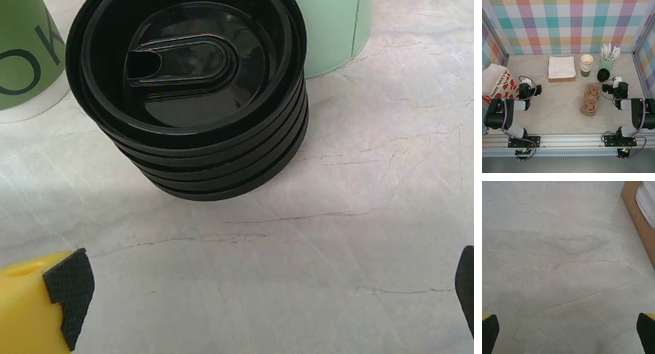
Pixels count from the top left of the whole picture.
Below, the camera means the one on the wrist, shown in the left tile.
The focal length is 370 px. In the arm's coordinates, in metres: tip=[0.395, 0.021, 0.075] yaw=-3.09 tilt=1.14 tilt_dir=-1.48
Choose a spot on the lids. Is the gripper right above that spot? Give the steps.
Lids: at (191, 104)
Going straight down, the gripper lands at: (286, 324)
Error right in the picture ≈ -0.035 m
Error up in the picture ≈ 0.073 m
Picture right, in the arm's axes = (cos(yaw), sin(yaw)) = (cos(-3.09), sin(-3.09)) = (-0.999, -0.052)
Picture up, in the arm's axes = (-sin(yaw), cos(yaw)) = (0.052, -0.999)
Move = error right × picture right + error up × picture up = -0.035 × (-0.999, -0.052) + 0.073 × (0.052, -0.999) = (0.039, -0.071) m
Target = tip + move = (0.395, 0.021) + (0.039, -0.071) = (0.434, -0.050) m
Length of the move = √(0.039² + (-0.071)²) = 0.081 m
Lined up (within 0.02 m)? 0.081 ≥ 0.02, so no
